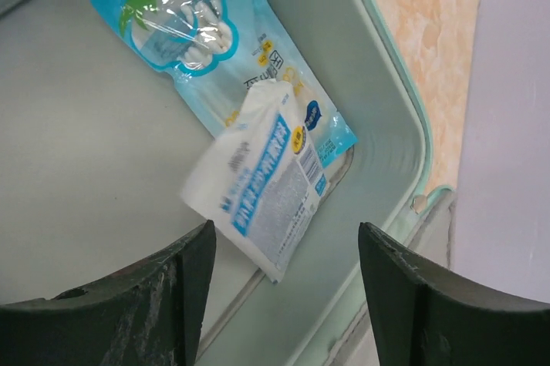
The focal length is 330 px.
L/R offset to the white packet at (265, 185)	14 mm to the left
sideways offset of the blue pouch at (223, 54) from fingertips	37 mm to the left
the blue pouch at (223, 54) distance along gripper axis	102 mm
